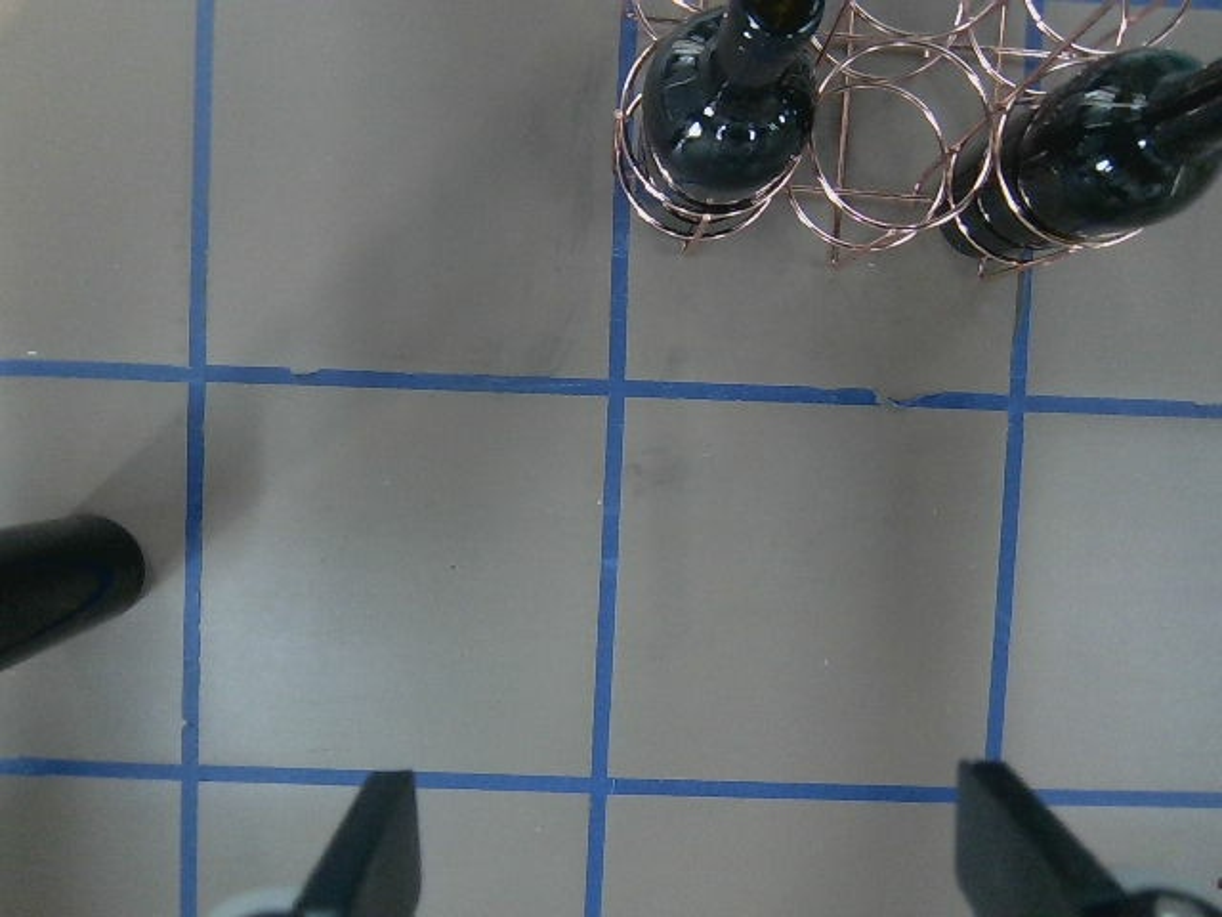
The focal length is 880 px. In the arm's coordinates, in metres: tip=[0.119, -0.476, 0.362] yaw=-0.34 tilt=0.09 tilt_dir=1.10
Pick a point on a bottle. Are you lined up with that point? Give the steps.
Bottle: pixel (1117, 148)
Spot straight below the gripper: (631, 554)
Gap right in the image ≈ 0.187 m
Gap up in the image ≈ 0.176 m
Image right, in the arm's axes = (cos(yaw), sin(yaw)) = (cos(-0.34), sin(-0.34)) = (0.943, -0.333)
Image up, in the arm's axes = (-sin(yaw), cos(yaw)) = (0.333, 0.943)
Move = gap right · image right + gap up · image up = 0.187 · (0.943, -0.333) + 0.176 · (0.333, 0.943) = (0.235, 0.104) m
New position = tip + move = (0.119, -0.476) + (0.235, 0.104) = (0.354, -0.372) m
Distance to move = √(0.235² + 0.104²) = 0.257 m
Lined up (within 0.02 m)? 0.257 ≥ 0.02, so no
